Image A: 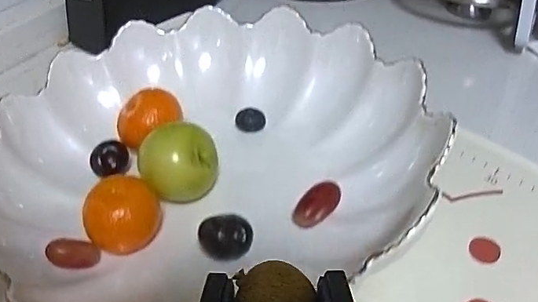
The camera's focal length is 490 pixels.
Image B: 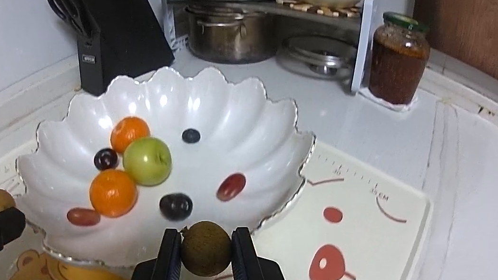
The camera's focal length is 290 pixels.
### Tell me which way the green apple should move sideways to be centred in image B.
Right

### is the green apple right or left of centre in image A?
Left

